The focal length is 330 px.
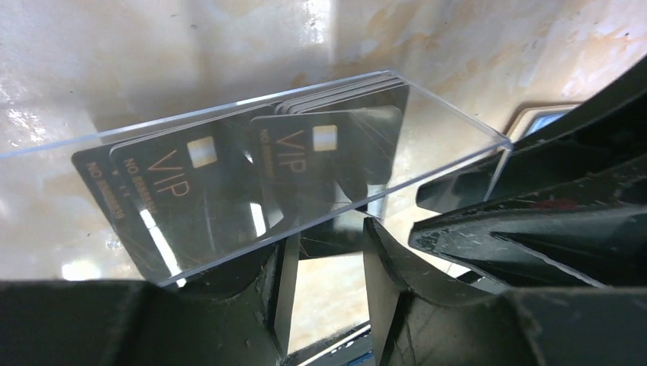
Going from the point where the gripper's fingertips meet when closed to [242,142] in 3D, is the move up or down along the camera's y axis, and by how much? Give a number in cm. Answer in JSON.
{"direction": "up", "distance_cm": 3.4}

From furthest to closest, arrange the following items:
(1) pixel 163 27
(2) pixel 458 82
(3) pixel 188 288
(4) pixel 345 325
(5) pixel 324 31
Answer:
(4) pixel 345 325
(2) pixel 458 82
(5) pixel 324 31
(1) pixel 163 27
(3) pixel 188 288

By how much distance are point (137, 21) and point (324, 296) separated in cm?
22.2

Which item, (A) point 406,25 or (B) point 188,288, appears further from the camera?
(A) point 406,25

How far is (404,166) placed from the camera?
12.2 centimetres

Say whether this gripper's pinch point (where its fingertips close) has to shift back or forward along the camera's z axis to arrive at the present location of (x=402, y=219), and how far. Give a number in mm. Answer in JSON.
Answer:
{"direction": "forward", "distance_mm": 84}

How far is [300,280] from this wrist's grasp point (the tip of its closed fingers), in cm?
9.5

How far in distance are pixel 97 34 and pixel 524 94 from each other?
0.710ft

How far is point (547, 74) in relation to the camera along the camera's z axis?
198 millimetres

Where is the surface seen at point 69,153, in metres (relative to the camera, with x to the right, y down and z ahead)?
(-0.087, -0.010, 0.109)

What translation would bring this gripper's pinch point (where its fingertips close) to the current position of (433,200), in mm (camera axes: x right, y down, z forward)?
(51, -11, 11)

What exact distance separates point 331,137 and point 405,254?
0.051 m

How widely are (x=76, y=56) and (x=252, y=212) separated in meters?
0.068

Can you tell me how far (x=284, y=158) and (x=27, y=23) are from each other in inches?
3.07

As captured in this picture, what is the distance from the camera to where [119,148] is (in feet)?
0.349

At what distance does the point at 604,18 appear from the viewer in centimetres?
18.7

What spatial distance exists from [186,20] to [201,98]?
2.6 centimetres

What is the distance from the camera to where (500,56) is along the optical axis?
0.559ft

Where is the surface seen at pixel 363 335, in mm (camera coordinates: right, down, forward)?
(38, 168, 361)

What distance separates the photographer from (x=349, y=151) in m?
0.123

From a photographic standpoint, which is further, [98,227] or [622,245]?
[98,227]

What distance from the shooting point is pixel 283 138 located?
121 millimetres

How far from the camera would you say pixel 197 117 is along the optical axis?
116mm

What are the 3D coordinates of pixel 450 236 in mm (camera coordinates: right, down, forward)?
(50, 22, 136)

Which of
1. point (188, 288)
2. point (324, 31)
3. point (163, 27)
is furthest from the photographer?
point (324, 31)

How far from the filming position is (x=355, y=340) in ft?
1.168

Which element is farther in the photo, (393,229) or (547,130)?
(393,229)
